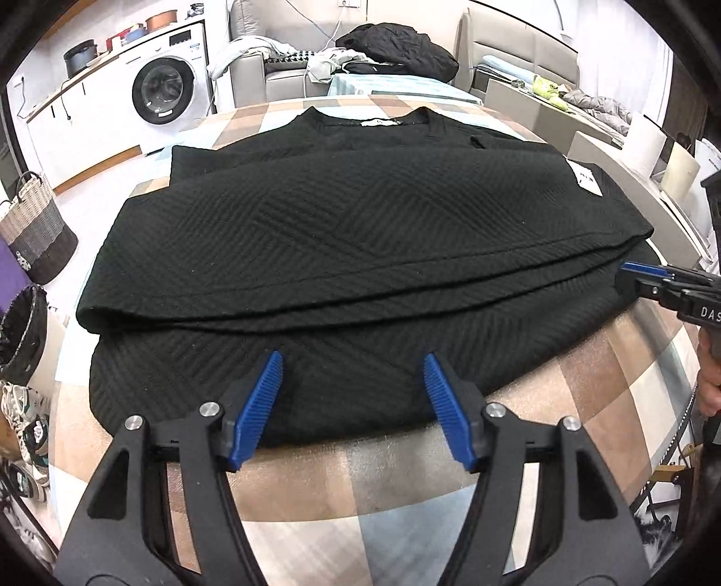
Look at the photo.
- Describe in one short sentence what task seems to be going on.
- A black top is being folded on a table with grippers.
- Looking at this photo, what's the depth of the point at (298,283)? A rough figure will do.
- Estimated at 155mm.
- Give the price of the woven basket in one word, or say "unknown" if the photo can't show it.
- Unknown
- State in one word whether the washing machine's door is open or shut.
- Shut
